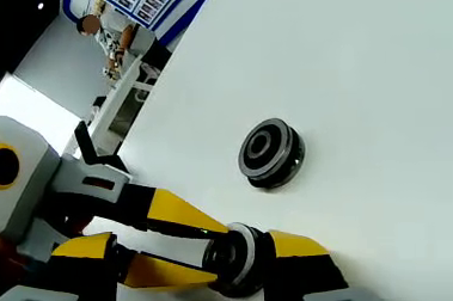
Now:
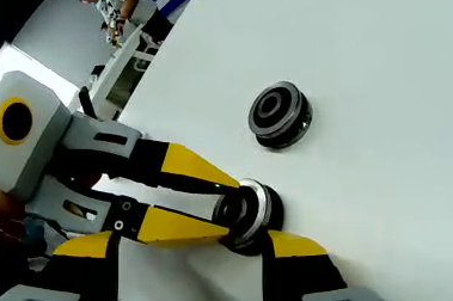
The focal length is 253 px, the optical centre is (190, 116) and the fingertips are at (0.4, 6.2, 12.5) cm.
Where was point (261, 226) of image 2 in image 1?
[251, 270]
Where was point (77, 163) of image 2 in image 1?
[66, 206]
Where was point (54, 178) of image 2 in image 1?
[44, 221]
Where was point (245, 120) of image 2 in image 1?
[235, 160]
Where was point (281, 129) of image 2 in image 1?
[272, 170]
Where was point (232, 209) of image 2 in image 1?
[221, 255]
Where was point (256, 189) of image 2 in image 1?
[245, 234]
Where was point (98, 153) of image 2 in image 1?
[86, 197]
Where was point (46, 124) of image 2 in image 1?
[33, 169]
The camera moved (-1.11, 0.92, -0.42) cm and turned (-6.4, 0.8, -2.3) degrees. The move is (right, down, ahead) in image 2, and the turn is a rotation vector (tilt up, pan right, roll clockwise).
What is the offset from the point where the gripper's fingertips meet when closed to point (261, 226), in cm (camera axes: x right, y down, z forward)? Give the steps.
In image 1: (251, 270)
Lens distortion: large, but it mostly cancels out here
Without the rotation = (251, 270) rotated by (6.4, -0.8, 2.3) degrees = (239, 235)
Shift in x = 239 − 261 = -22 px
Pixels from centre = 239 − 190 = 49 px
Depth = (focal length × move right − pixels from centre × move ahead) / shift = (253 × (-1.11) − 49 × (-0.42)) / (-22) = (-280.83 − (-20.58)) / (-22) = -260.25 / (-22) = 11.8 cm
Right of the camera ≈ 3.7 cm
Down from the camera ≈ 5.6 cm
From the fingertips = (right, down, depth) − fingertips = (3.7, 5.6, 11.8) − (0.4, 6.2, 12.5) = (3.3, -0.6, -0.7) cm
Between the fingers? maybe
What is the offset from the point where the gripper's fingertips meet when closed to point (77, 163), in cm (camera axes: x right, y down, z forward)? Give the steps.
In image 1: (66, 206)
Lens distortion: too large to triangulate
Estimated depth ≈ 16.3 cm
Right of the camera ≈ -7.9 cm
Down from the camera ≈ 3.3 cm
From the fingertips = (right, down, depth) − fingertips = (-7.9, 3.3, 16.3) − (0.4, 6.2, 12.5) = (-8.3, -2.9, 3.8) cm
Between the fingers? no
